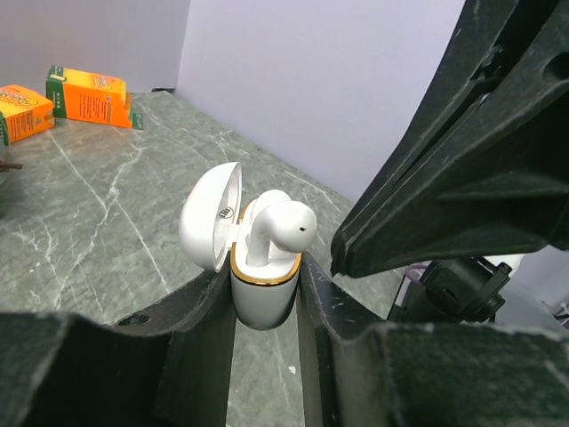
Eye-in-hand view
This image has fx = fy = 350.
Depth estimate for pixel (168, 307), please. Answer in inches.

3.3 in.

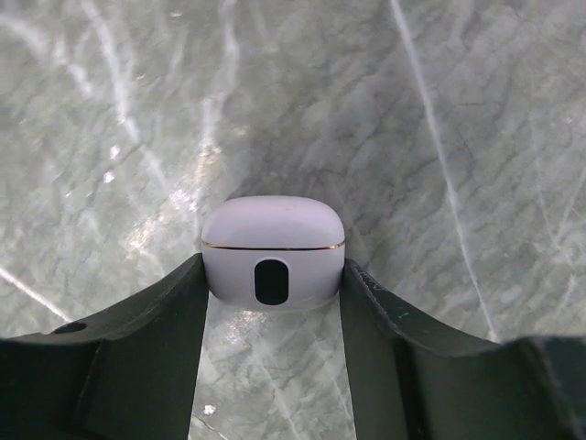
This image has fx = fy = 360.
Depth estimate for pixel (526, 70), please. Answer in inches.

5.0 in.

